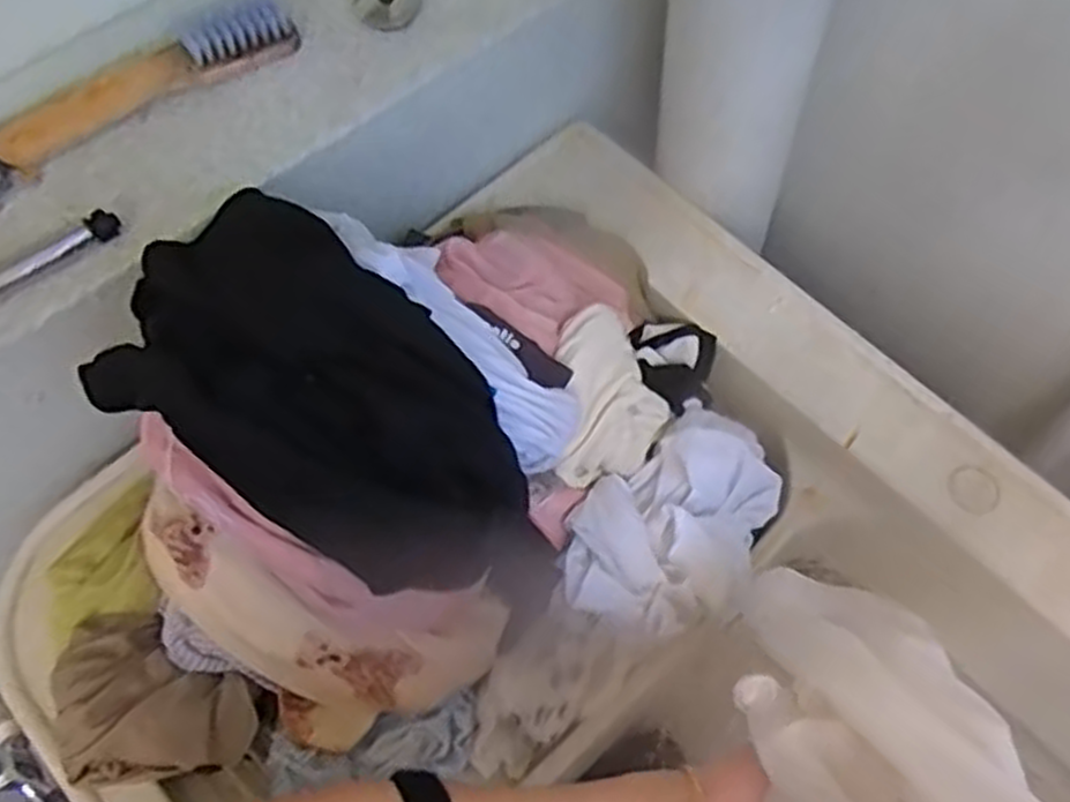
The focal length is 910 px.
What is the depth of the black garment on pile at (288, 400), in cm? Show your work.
Edges: (141, 277), (556, 556)
Physical span ≈ 27.8 cm
Apparent span = √((556 - 141)² + (556 - 277)²) = 500 px
Depth = focal length × physical span / apparent span = 910 × 27.8 / 500 = 50.6 cm
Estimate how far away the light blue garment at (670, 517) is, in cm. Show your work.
Edges: (749, 429), (599, 621)
Physical span ≈ 17.1 cm
Apparent span = √((749 - 599)² + (621 - 429)²) = 244 px
Depth = focal length × physical span / apparent span = 910 × 17.1 / 244 = 63.8 cm
